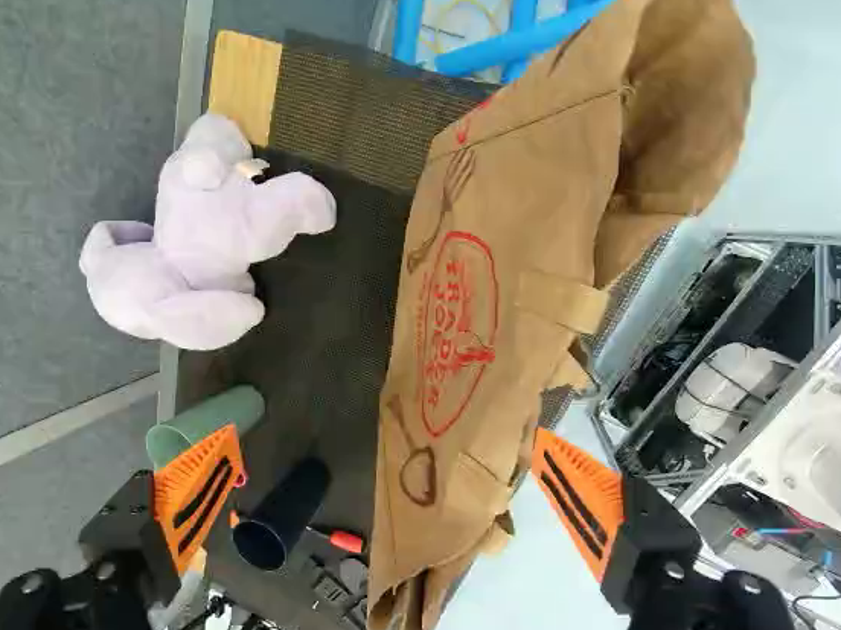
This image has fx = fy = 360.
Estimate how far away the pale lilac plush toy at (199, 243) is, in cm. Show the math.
Physical span ≈ 25.3 cm
Edges: (130, 334), (263, 161)
Apparent span = √((263 − 130)² + (334 − 161)²) = 218 px
Distance = focal length × physical span ÷ apparent span = 360 × 25.3 ÷ 218 = 41.8 cm
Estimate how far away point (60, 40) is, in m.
0.333
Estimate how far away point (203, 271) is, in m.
0.434
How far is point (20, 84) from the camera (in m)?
0.321
